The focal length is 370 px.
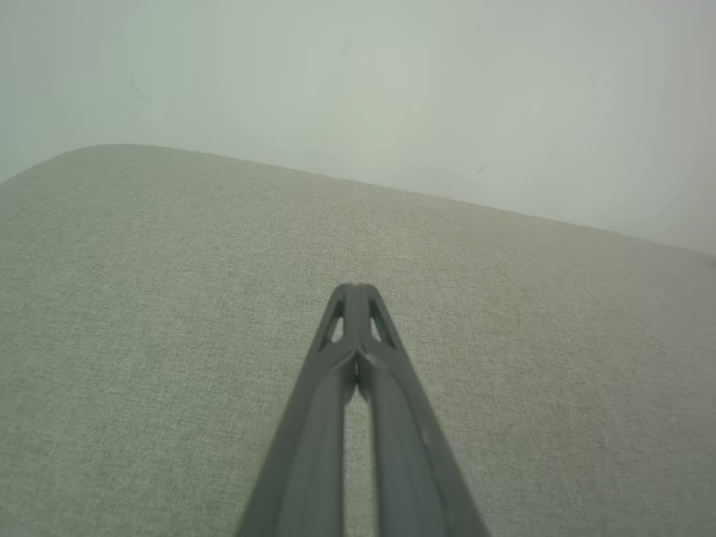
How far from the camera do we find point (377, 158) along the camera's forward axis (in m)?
0.636

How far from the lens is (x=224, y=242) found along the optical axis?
28.6 centimetres

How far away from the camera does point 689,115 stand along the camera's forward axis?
60.7 cm

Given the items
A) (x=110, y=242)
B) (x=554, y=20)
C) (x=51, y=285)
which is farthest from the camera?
(x=554, y=20)

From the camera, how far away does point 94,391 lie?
17.3 cm

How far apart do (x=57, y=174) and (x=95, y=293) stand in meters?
0.214

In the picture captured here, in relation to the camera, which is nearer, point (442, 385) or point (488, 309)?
point (442, 385)

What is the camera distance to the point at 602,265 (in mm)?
389

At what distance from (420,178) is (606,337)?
43.8cm

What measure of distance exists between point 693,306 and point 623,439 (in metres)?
0.235

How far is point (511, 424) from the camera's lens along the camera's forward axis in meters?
0.206

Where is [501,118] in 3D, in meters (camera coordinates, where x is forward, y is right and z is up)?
(0.606, 0.234, 0.245)

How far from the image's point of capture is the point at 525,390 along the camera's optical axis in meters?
0.226

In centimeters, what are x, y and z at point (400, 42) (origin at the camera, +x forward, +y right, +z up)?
(54.6, 6.2, 33.5)

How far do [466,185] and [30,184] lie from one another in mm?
615

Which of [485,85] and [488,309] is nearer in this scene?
[488,309]

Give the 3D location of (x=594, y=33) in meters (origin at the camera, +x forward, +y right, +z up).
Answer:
(0.543, 0.348, 0.347)

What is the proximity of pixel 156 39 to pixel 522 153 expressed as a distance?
609mm

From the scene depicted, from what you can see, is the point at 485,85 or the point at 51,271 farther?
the point at 485,85

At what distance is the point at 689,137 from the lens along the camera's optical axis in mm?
625

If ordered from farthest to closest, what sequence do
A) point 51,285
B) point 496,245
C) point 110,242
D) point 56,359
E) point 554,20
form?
point 554,20 → point 496,245 → point 110,242 → point 51,285 → point 56,359

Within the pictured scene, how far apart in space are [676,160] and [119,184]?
2.812 ft

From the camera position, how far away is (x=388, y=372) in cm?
7.5
